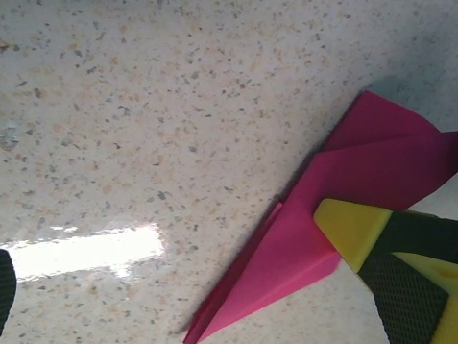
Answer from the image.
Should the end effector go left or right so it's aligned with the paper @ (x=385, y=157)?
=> right
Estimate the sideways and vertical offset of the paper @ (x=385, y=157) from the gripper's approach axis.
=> right: 11.7 cm; down: 4.4 cm
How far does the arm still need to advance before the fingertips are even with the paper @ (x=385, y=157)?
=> 13.1 cm
